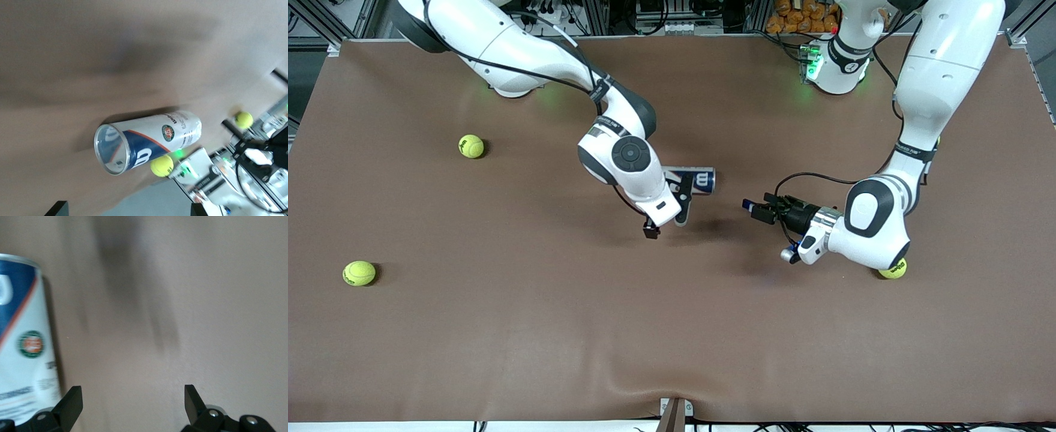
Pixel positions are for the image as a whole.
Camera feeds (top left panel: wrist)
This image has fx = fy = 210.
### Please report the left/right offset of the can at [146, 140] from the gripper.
right 1.5 centimetres

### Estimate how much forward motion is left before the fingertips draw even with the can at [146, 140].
roughly 15.1 centimetres

